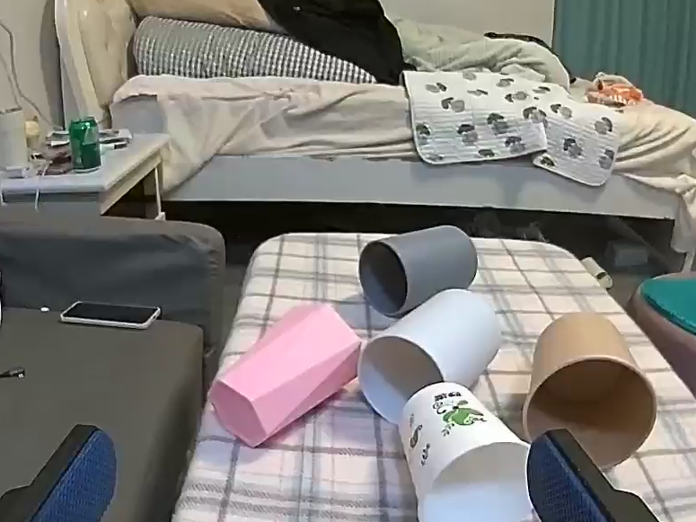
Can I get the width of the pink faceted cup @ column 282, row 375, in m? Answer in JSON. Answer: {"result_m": 0.058}
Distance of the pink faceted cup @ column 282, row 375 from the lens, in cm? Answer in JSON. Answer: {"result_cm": 34.4}
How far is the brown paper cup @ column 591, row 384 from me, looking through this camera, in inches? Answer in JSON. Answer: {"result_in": 14.8}
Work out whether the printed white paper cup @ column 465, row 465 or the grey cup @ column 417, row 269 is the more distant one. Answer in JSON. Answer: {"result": "grey cup"}
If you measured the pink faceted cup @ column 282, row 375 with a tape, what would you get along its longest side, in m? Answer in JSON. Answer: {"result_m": 0.108}
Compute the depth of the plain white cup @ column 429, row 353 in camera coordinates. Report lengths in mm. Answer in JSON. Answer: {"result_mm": 337}
